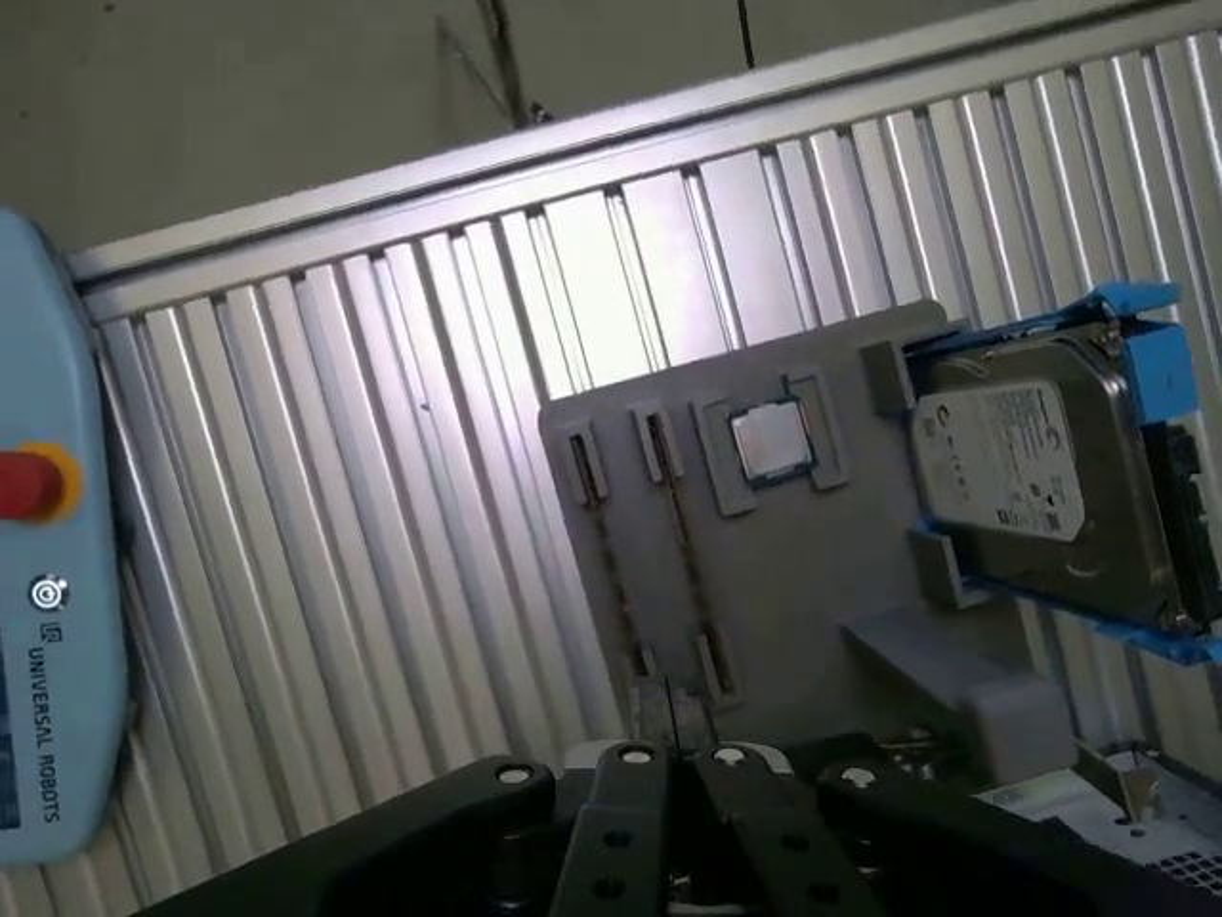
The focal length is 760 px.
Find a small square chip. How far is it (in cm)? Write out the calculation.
Pixel: (768, 440)
Endpoints: (763, 406), (781, 476)
Apparent size = √((781 - 763)² + (476 - 406)²) = 72 px
True size ≈ 3.4 cm
Depth = focal length · true size / apparent size = 760 · 3.4 / 72 = 35.9 cm
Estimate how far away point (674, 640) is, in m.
0.37
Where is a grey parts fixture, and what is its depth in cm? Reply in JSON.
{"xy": [802, 572], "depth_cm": 36.9}
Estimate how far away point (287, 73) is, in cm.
112.0
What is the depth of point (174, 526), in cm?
36.6
